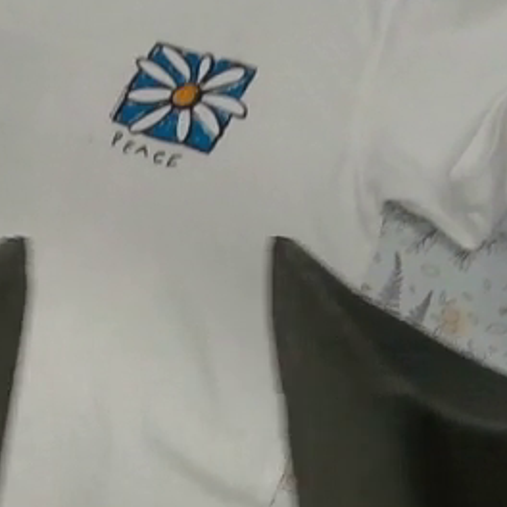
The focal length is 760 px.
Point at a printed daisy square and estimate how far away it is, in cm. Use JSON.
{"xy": [181, 98], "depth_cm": 50.0}
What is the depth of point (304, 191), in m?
0.453
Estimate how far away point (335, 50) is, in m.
0.495
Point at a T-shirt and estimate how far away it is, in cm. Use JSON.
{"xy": [212, 47], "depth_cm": 51.4}
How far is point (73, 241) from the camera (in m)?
0.467
